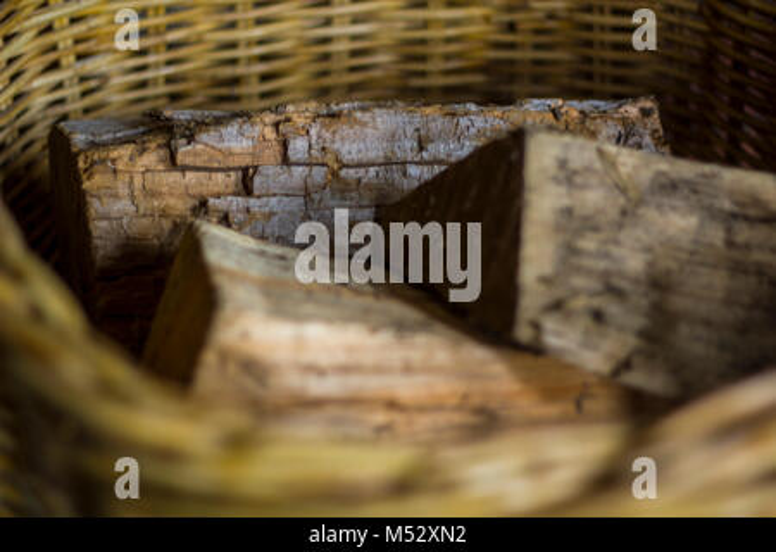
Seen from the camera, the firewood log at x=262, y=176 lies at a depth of 64.8 centimeters.
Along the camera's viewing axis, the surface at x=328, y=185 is 65.2 centimeters out.
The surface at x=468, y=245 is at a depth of 54.3 centimeters.
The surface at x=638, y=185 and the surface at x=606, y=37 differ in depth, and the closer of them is the surface at x=638, y=185.
